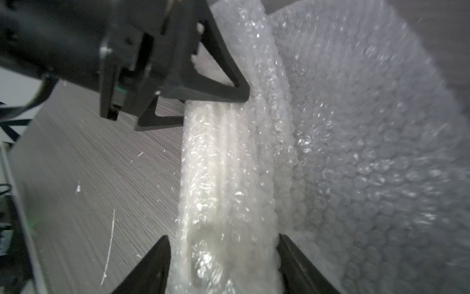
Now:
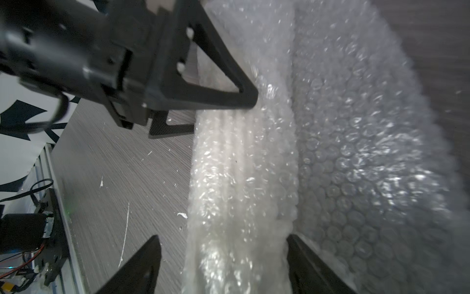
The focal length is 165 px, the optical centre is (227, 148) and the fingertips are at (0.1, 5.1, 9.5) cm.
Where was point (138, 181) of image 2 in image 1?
[126, 186]
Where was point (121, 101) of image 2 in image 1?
[129, 87]
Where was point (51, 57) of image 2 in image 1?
[41, 28]
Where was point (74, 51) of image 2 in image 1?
[74, 26]
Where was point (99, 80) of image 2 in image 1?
[116, 61]
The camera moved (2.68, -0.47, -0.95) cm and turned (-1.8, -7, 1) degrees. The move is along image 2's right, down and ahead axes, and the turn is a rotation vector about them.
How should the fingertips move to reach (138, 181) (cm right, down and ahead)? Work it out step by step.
Same point in image 1: (126, 186)
Lens distortion: small
With the camera's turn undone = (126, 186) rotated by (1.8, 7, -1) degrees = (153, 180)
Shift in x = 153 - 138 = 15 px
Pixels from centre = 153 - 227 = -74 px
Depth = (focal length × move right - pixels from centre × move ahead) / shift = (165 × 2.68 - (-74) × (-0.95)) / 15 = (442.2 - 70.3) / 15 = 371.9 / 15 = 24.8 cm
Right of the camera ≈ -13.4 cm
Down from the camera ≈ 4.7 cm
Offset = (right, down, depth) - fingertips = (-13.4, 4.7, 24.8) - (0.1, 5.1, 9.5) = (-13.5, -0.4, 15.3) cm
If I closed now, would that point be between the fingertips? no
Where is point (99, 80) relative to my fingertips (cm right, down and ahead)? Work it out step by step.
Same point in image 1: (116, 61)
Lens distortion: small
With the camera's turn undone = (116, 61) rotated by (1.8, 7, -1) degrees = (140, 62)
Shift in x = 140 - 99 = 41 px
Pixels from centre = 140 - 227 = -87 px
Depth = (focal length × move right - pixels from centre × move ahead) / shift = (165 × 2.68 - (-87) × (-0.95)) / 41 = (442.2 - 82.65) / 41 = 359.55 / 41 = 8.8 cm
Right of the camera ≈ -6.8 cm
Down from the camera ≈ -3.3 cm
Offset = (right, down, depth) - fingertips = (-6.8, -3.3, 8.8) - (0.1, 5.1, 9.5) = (-6.9, -8.4, -0.7) cm
If I closed now, would that point be between the fingertips? no
